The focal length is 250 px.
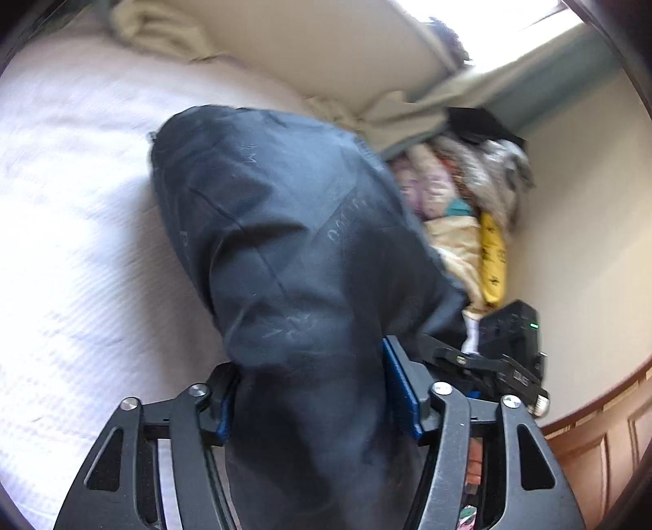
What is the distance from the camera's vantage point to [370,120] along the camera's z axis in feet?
2.55

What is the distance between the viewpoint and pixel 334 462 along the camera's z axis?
0.247 feet

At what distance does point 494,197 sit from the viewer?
672mm

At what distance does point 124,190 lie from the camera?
0.572 ft

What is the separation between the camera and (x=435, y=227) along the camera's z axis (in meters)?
0.70

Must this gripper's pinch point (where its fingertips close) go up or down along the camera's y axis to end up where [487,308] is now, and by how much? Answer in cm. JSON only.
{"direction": "down", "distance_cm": 7.4}

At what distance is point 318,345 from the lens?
3.58 inches

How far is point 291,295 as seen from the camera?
0.10 m

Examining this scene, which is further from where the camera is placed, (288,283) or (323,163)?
(323,163)

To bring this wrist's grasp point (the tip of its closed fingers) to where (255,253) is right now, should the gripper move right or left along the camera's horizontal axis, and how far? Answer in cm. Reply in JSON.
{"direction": "left", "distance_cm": 2.6}

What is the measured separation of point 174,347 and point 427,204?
0.76 metres

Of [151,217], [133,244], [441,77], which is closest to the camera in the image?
[133,244]

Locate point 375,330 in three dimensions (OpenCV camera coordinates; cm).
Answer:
(2.6, 2.5, 11.3)

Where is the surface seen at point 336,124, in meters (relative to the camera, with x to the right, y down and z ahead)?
(0.060, -0.499, 0.716)

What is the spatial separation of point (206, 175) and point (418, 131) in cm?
83.8

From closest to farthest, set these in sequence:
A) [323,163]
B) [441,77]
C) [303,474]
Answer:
[303,474] < [323,163] < [441,77]

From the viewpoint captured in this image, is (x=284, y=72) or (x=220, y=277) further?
(x=284, y=72)

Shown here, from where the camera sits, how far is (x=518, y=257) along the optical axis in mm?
867

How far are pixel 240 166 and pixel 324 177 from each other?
0.05m

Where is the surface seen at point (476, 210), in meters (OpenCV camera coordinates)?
(0.561, -0.234, 0.744)

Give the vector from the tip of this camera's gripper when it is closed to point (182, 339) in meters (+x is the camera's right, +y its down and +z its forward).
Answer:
(-0.099, 0.011, 0.029)

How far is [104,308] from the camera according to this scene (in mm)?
127

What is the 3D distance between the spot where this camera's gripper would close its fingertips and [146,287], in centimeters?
13.6

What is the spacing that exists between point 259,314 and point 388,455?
8.5cm

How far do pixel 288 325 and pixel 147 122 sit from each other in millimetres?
335

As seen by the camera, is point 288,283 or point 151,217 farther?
point 151,217

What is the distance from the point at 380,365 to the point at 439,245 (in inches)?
26.75
